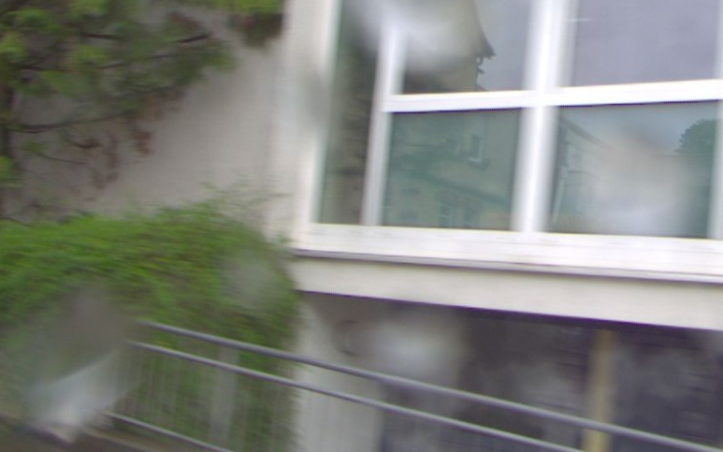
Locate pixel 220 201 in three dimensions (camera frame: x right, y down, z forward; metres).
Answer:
(-1.04, -0.17, 7.58)

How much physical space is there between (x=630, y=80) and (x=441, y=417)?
11.1 ft

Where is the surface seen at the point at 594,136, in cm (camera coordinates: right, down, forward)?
(156, -60, 612)

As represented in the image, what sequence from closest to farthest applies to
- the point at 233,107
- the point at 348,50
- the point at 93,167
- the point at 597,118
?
the point at 597,118, the point at 348,50, the point at 233,107, the point at 93,167

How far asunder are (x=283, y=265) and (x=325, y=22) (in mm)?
1934

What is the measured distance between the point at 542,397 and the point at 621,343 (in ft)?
7.29

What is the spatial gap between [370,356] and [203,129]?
8.09 feet

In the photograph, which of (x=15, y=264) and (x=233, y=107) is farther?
(x=233, y=107)

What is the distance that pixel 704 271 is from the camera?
214 inches

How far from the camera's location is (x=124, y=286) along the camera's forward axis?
254 inches

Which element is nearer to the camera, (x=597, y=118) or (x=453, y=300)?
(x=597, y=118)

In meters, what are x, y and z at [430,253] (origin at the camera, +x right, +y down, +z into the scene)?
(0.52, 0.19, 6.90)

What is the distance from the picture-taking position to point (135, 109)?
28.6 feet

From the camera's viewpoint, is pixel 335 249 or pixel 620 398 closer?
pixel 620 398

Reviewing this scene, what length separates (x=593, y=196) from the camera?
20.1 feet

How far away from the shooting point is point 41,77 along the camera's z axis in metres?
9.19

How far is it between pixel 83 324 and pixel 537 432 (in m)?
4.32

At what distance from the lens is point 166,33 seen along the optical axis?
827cm

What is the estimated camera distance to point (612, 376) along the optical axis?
6928mm

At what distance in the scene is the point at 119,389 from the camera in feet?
21.5

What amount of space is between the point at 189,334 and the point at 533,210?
2.57 meters

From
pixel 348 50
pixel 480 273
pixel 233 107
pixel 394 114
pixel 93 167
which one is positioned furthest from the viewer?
pixel 93 167

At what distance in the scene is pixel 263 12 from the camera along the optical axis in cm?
791
